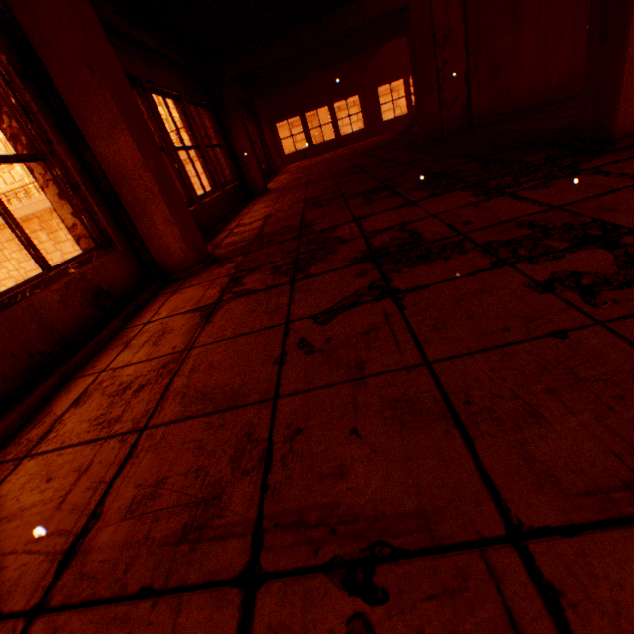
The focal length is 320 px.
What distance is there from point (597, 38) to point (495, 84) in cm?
498

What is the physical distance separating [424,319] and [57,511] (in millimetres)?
1455

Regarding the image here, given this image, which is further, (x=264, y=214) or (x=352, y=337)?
(x=264, y=214)

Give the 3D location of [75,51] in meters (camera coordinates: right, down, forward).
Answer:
(-1.72, -1.89, 2.26)

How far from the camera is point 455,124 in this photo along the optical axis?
6.79 metres

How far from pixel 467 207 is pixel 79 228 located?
3315 mm

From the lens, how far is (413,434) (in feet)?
2.89

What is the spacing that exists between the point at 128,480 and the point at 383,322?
1.11 m

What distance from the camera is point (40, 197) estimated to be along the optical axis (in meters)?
35.5

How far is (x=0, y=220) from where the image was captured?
3666cm

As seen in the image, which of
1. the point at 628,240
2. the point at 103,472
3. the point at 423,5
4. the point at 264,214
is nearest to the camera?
the point at 103,472

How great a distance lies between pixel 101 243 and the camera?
8.72 ft

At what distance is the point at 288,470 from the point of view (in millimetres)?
899

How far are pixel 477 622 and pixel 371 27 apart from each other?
10.5m

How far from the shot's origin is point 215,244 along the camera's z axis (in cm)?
409

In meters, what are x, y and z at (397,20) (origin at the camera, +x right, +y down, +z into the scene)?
(2.00, -7.36, 7.87)

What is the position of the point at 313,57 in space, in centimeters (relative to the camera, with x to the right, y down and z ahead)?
(-10, -712, 872)

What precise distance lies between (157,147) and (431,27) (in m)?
6.24

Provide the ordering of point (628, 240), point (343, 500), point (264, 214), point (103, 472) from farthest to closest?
point (264, 214) → point (628, 240) → point (103, 472) → point (343, 500)

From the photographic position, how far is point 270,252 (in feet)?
9.72

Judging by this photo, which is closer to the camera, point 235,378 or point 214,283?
point 235,378

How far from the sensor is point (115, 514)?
0.94 m

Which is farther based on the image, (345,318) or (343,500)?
(345,318)
